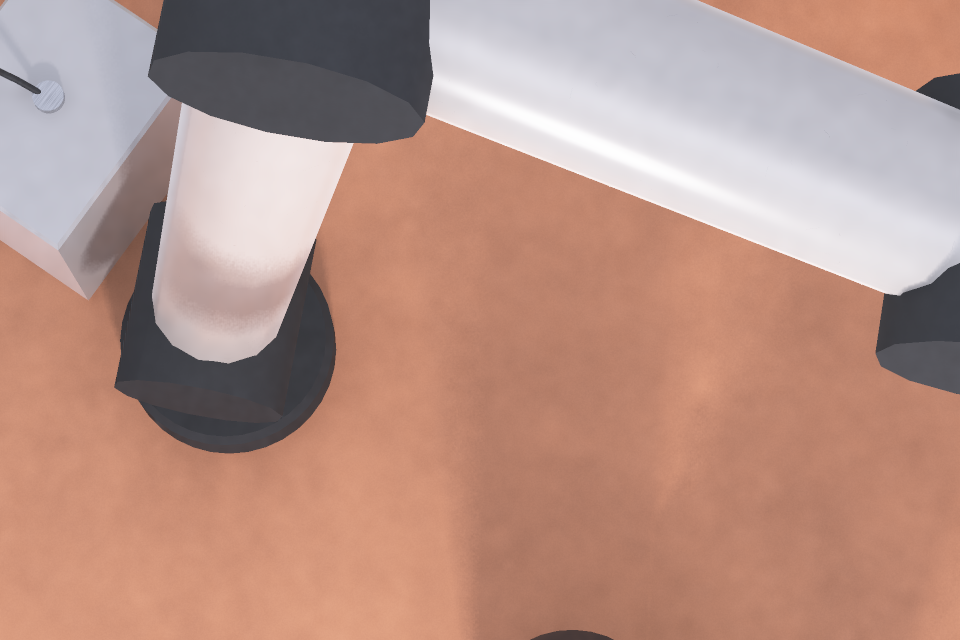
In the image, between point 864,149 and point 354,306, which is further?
point 354,306

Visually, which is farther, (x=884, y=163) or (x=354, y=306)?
(x=354, y=306)

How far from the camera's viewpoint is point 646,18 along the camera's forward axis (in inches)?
36.21

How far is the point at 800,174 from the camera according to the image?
3.075 ft

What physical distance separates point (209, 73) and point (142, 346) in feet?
1.901

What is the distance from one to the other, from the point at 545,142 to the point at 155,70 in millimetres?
126

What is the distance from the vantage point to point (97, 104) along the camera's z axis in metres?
1.492

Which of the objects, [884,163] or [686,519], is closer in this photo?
[884,163]

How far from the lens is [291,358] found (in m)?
1.484

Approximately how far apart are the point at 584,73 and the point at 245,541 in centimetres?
70.4

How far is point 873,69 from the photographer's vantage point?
1622 millimetres

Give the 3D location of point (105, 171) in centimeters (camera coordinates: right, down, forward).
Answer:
(-19.1, -7.6, 148.5)

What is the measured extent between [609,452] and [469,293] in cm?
11.6

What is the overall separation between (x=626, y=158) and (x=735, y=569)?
26.30 inches

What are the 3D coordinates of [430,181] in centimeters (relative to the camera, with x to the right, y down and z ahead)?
(-2.7, -7.7, 160.9)

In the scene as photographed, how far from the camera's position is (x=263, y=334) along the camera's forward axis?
1398mm

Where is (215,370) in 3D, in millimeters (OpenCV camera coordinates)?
(-131, 25, 1443)

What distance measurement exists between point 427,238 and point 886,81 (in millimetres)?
656

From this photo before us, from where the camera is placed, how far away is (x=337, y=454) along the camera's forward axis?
1.577m

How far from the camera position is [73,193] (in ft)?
4.864

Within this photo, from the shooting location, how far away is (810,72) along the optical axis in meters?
0.943
